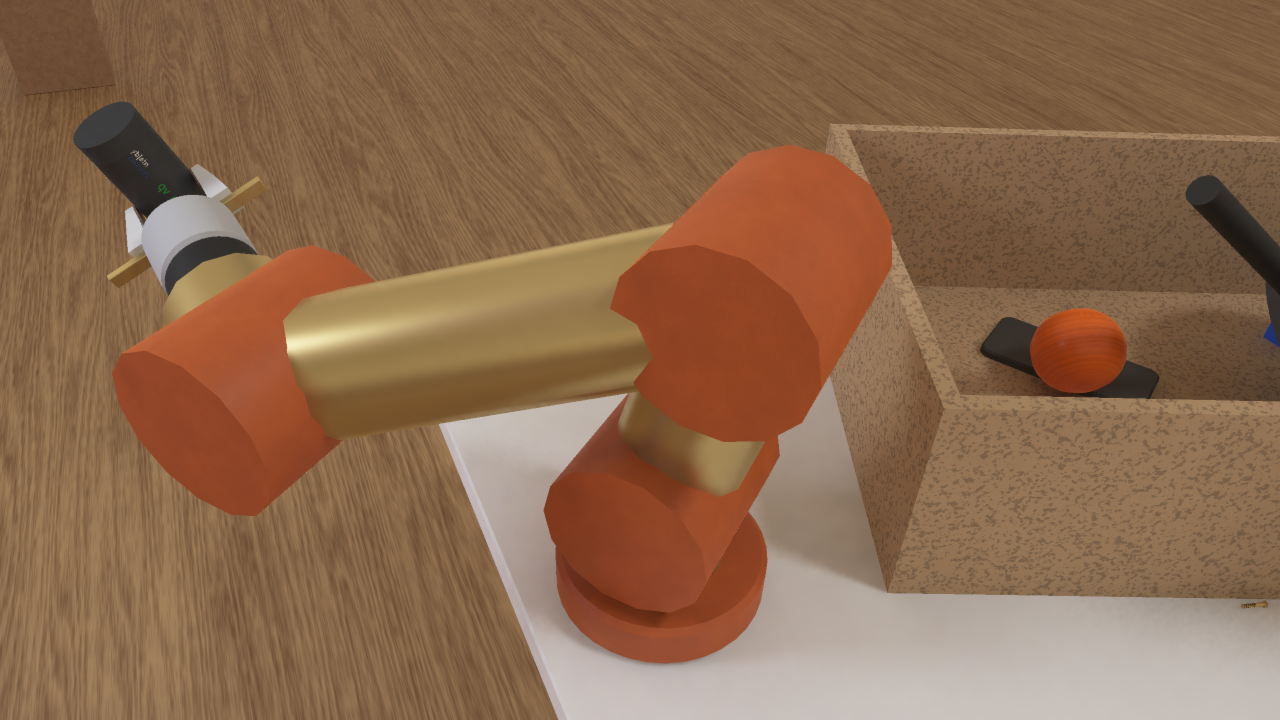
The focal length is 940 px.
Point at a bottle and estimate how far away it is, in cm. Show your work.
Location: (134, 157)
Endpoints: (114, 184), (164, 141)
Size in pixels = √((164 - 114)² + (184 - 141)²) = 66 px
Real size ≈ 4.4 cm
Depth = focal length × real size / size in pixels = 940 × 4.4 / 66 = 62.7 cm
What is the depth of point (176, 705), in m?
1.272
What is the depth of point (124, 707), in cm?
126.7
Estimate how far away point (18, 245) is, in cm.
217.0
